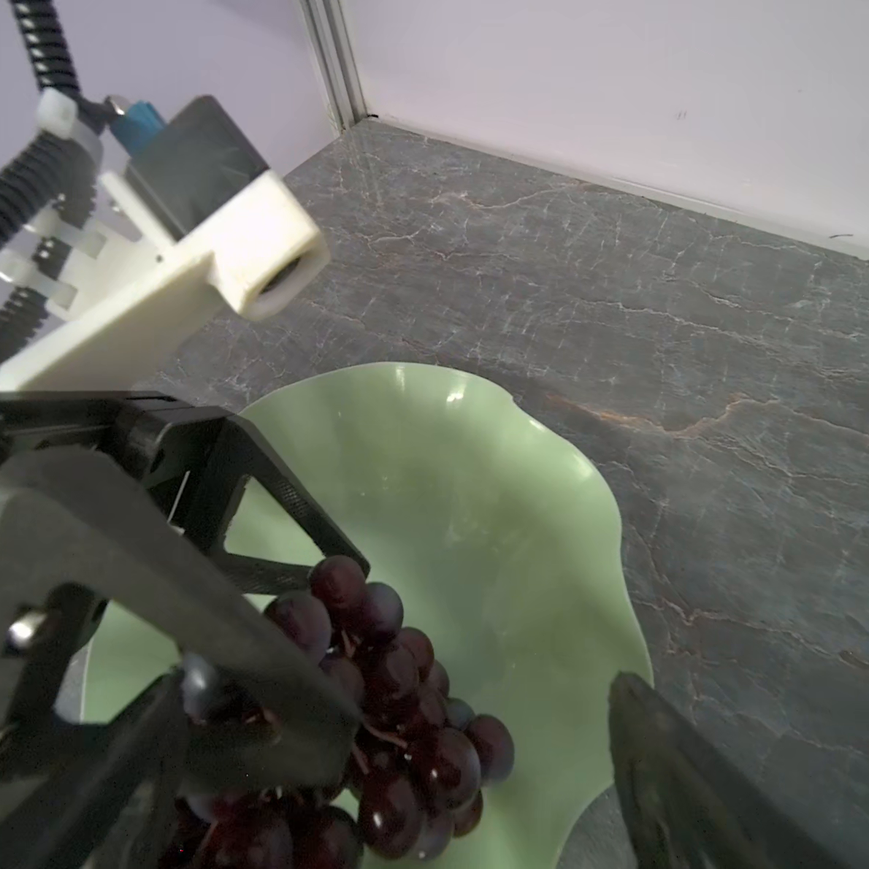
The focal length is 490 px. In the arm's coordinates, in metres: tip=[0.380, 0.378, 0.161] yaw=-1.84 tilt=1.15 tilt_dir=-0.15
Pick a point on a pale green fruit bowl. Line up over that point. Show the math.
Pale green fruit bowl: pixel (472, 506)
Spot straight below the gripper: (437, 743)
Error right in the picture ~ 0.013 m
Error up in the picture ~ 0.105 m
Picture right, in the arm's axes = (cos(yaw), sin(yaw)) = (cos(-1.84), sin(-1.84)) = (-0.266, -0.964)
Picture up, in the arm's axes = (-sin(yaw), cos(yaw)) = (0.964, -0.266)
Move = error right * picture right + error up * picture up = 0.013 * (-0.266, -0.964) + 0.105 * (0.964, -0.266) = (0.098, -0.040) m
New position = tip + move = (0.380, 0.378) + (0.098, -0.040) = (0.478, 0.338) m
Distance to move = sqrt(0.098**2 + (-0.040)**2) = 0.106 m
Lined up already (within 0.02 m)? 0.106 >= 0.02, so no
